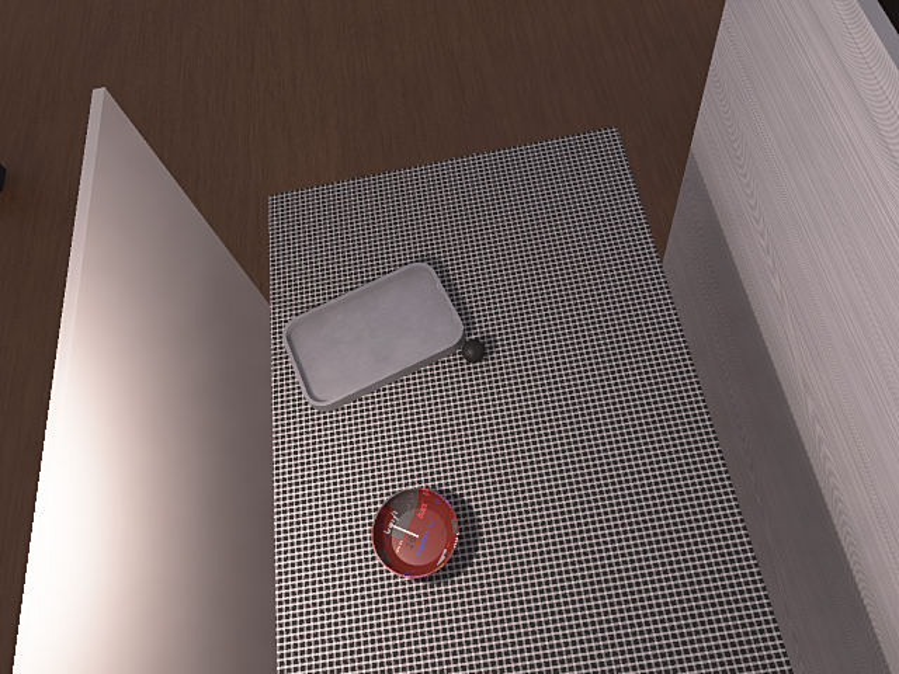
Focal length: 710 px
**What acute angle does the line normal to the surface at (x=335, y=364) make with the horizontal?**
90 degrees.

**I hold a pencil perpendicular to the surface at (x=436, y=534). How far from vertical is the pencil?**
0 degrees.

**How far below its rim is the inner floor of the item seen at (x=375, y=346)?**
2.0cm.

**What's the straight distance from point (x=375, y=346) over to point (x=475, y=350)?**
18.2cm.

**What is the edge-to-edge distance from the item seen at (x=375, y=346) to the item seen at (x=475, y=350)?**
1.0cm.

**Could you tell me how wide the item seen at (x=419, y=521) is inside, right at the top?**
12.5cm.

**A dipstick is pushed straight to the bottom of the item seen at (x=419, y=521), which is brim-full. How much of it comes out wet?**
3.7cm.

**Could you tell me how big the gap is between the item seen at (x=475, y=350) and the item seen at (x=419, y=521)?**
22.6cm.

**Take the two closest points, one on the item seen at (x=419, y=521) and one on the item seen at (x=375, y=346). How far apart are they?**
19.2cm.

